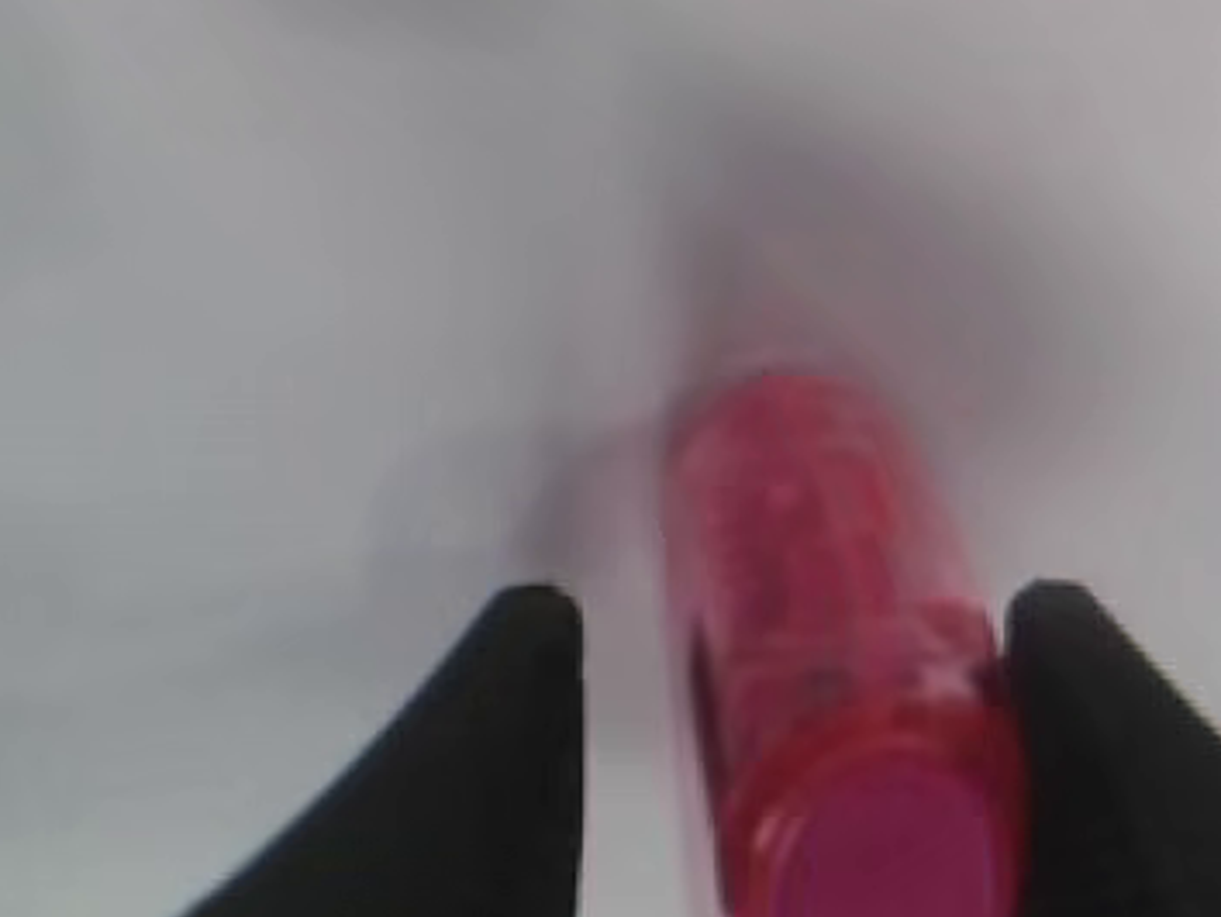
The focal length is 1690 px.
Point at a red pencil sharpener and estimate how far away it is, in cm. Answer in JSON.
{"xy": [857, 749], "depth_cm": 9.3}
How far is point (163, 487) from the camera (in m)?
0.120
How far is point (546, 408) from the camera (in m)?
0.123
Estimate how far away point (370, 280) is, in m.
0.116
